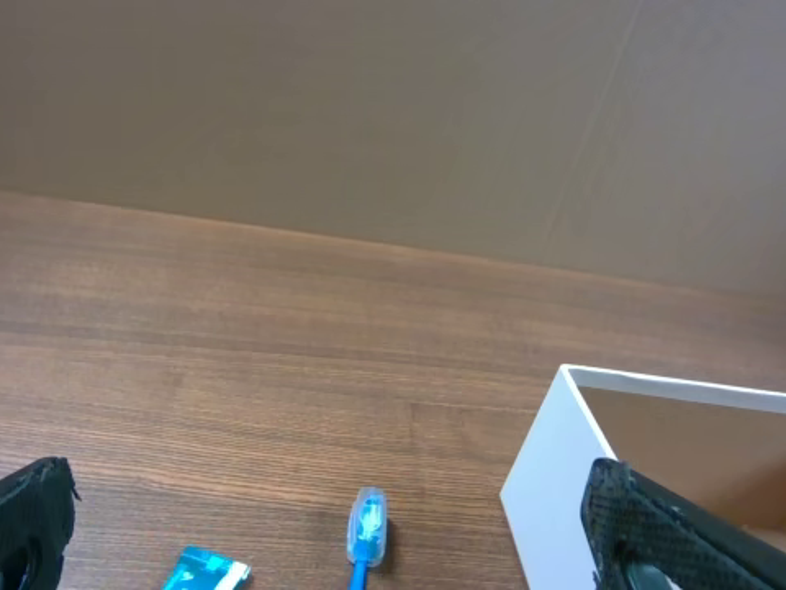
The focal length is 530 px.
Input: How much does the wrist need to advance for the fingertips to be even with the toothbrush @ <369, 517> (centimeters)? No need to be exact.
Output: 12 centimetres
Input: How much should the claw move across and up or down to aim at the toothbrush @ <369, 517> (centimeters)? No need to be exact.
Output: right by 2 centimetres, down by 15 centimetres
